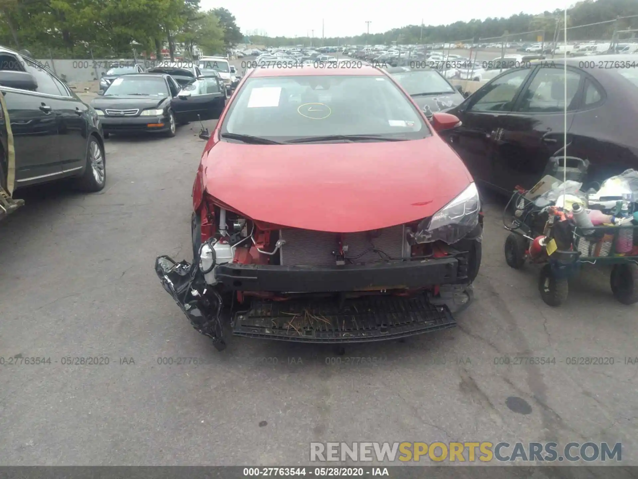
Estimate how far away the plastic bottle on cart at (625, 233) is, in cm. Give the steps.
Edge pixels: (624, 218), (624, 254)
Real size ≈ 25.8 cm
Size in pixels = 254 − 218 = 36 px
Focal length ≈ 510 px
Distance = focal length × real size ÷ size in pixels = 510 × 25.8 ÷ 36 = 365.5 cm
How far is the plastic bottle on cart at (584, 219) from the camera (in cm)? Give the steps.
Edge pixels: (574, 203), (588, 234)
Real size ≈ 24.6 cm
Size in pixels = √((588 − 574)² + (234 − 203)²) = 34 px
Distance = focal length × real size ÷ size in pixels = 510 × 24.6 ÷ 34 = 369.0 cm
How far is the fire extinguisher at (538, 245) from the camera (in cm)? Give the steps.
Edge pixels: (538, 236), (536, 258)
Real size ≈ 17.0 cm
Size in pixels = √((538 − 536)² + (258 − 236)²) = 22 px
Distance = focal length × real size ÷ size in pixels = 510 × 17.0 ÷ 22 = 394.1 cm
